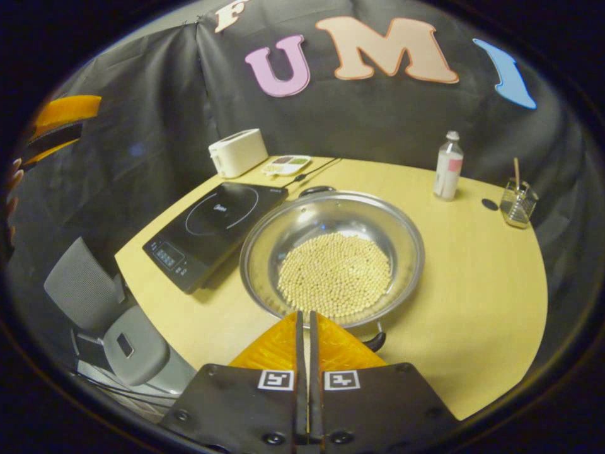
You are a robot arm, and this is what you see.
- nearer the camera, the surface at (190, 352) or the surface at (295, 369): surface at (295, 369)
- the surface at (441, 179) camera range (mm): 393
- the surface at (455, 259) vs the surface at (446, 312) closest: surface at (446, 312)
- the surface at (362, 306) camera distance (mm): 255
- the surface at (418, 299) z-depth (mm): 246
